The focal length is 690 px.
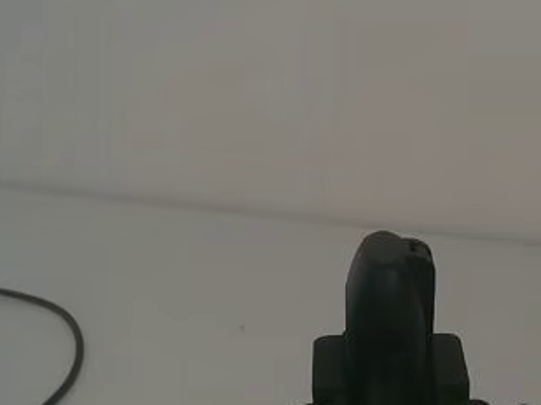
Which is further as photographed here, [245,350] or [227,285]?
[227,285]

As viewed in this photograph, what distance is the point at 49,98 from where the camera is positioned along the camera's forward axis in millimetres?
632

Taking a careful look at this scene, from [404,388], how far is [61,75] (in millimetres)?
534

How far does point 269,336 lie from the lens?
1.485 ft

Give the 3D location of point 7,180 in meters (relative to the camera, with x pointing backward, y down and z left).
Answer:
(-0.687, -0.020, 0.246)

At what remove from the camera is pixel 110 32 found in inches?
23.14

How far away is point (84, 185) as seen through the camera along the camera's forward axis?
0.66 m

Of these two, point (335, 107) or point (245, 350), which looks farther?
point (335, 107)

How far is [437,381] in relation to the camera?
0.494 feet

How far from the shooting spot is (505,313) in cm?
45.9

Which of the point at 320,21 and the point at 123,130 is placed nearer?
the point at 320,21

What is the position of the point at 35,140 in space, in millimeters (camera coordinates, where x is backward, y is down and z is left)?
(-656, -56, 211)

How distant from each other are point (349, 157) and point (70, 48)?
0.830 ft

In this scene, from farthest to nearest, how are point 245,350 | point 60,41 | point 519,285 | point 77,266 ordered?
1. point 60,41
2. point 77,266
3. point 519,285
4. point 245,350

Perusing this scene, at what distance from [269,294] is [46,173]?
0.28 metres

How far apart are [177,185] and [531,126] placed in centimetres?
31.0

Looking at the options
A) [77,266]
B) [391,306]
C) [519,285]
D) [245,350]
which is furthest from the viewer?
[77,266]

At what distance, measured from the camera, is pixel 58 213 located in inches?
24.71

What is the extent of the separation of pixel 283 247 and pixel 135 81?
0.19 m

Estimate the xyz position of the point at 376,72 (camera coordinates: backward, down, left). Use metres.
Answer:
(-0.534, -0.101, -0.083)

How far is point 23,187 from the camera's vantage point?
0.68 m

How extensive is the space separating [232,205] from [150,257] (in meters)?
0.10

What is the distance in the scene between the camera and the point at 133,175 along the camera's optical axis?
2.102 feet
